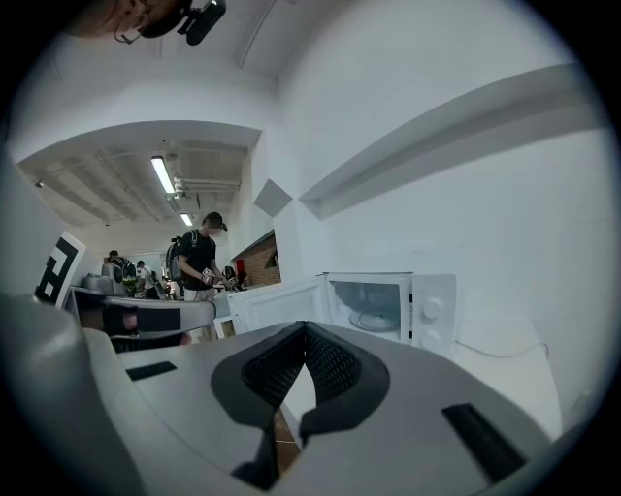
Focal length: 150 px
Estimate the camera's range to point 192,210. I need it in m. Roughly 3.259m
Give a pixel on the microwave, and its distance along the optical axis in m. 394,304, 0.549m
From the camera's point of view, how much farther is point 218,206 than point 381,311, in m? Roughly 3.349m
